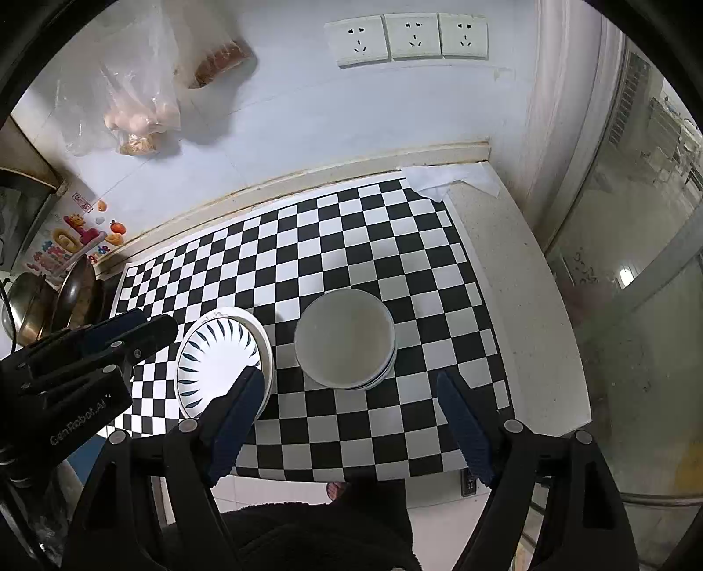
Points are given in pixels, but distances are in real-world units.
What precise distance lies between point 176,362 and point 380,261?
0.371 m

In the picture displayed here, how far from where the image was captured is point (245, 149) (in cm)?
43.7

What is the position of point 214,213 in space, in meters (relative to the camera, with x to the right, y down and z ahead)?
(-0.317, -0.196, 0.557)

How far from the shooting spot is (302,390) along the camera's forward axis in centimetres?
35.7

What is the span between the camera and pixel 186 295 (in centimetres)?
48.6

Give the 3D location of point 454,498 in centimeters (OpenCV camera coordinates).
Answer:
(40.7, 78.1, 78.0)

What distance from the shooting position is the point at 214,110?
0.346 meters

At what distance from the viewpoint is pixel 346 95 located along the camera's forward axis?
0.366m

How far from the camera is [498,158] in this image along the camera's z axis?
0.460 meters

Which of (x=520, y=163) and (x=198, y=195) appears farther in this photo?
(x=198, y=195)

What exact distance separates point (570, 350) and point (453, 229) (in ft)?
0.894

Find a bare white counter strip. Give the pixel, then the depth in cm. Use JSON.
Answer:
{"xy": [519, 281], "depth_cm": 35.7}

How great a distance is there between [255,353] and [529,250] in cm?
46.1

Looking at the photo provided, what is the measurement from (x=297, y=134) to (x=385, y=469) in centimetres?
55.2

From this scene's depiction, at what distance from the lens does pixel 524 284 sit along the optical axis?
1.161 feet

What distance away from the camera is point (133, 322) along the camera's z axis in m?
0.139

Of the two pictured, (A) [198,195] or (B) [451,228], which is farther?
(A) [198,195]

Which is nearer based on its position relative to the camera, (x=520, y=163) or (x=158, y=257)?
(x=520, y=163)
